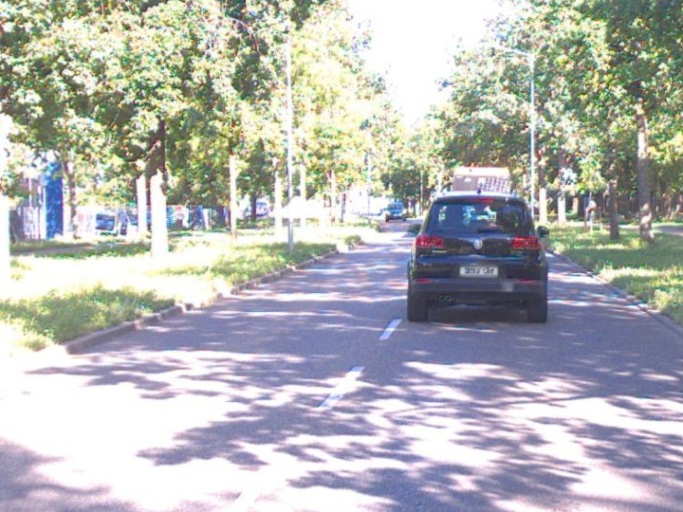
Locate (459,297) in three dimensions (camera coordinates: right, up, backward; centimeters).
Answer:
(146, -49, -1898)

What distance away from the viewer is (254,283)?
31.4m

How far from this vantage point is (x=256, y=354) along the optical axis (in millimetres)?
16640

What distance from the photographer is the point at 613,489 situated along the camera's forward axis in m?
8.32

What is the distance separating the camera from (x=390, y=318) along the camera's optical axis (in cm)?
2095

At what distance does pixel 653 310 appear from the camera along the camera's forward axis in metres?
21.9

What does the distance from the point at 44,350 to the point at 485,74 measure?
5892 cm

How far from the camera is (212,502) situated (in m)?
8.32

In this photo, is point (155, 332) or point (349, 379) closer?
point (349, 379)

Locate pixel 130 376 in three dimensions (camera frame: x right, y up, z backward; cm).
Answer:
(-196, -108, -1492)

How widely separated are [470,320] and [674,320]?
8.78 ft

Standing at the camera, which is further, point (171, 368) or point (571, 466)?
point (171, 368)

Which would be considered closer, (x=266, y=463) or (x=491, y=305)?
(x=266, y=463)

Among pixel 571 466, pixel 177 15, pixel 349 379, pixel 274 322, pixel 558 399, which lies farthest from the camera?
pixel 177 15

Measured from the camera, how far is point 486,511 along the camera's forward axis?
780cm

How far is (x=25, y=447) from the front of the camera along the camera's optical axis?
10.8 metres

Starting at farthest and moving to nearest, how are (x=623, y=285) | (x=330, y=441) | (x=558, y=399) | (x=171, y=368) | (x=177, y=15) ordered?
(x=177, y=15) > (x=623, y=285) > (x=171, y=368) > (x=558, y=399) > (x=330, y=441)

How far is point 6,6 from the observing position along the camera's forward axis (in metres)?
24.4

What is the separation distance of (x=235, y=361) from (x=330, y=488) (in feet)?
24.7

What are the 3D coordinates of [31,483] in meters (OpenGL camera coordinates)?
(-1.77, -1.25, -9.25)

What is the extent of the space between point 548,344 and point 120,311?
730cm

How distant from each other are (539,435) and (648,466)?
125cm

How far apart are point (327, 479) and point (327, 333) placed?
1005 centimetres
